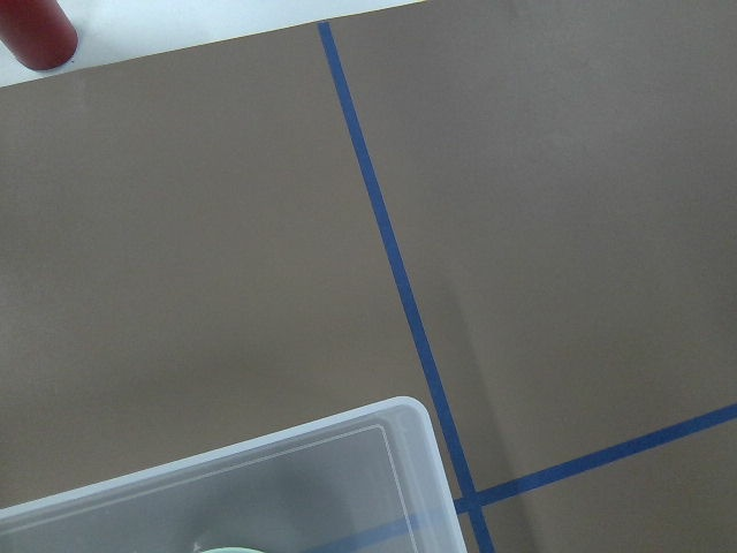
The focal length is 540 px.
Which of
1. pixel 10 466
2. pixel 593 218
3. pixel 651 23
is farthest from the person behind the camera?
pixel 651 23

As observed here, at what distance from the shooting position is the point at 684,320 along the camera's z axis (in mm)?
420

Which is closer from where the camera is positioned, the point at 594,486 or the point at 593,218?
the point at 594,486

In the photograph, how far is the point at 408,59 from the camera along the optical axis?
0.46 m

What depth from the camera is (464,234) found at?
0.43 metres

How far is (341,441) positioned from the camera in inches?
14.93

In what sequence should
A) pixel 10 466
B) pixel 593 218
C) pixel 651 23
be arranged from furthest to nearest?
pixel 651 23, pixel 593 218, pixel 10 466

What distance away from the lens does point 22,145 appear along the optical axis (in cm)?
42.0

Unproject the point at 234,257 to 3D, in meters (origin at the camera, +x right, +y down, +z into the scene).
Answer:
(-0.103, -0.017, 0.409)

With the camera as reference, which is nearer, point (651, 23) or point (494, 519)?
point (494, 519)

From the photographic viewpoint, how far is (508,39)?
1.559ft

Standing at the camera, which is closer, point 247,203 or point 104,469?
point 104,469

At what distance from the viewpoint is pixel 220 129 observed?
1.426 ft

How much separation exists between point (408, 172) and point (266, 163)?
0.11 m

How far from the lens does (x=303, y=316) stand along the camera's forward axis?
15.79 inches

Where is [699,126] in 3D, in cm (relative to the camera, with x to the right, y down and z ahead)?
(28.9, -13.4, 46.6)

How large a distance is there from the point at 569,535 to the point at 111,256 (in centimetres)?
38.9

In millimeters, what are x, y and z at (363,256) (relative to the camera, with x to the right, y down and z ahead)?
(-4, -18, 416)

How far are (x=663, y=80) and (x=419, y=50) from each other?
0.22m

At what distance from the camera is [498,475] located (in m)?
0.38

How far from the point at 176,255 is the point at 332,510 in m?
0.22

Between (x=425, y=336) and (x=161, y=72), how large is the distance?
306 millimetres

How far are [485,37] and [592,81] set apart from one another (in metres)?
0.10
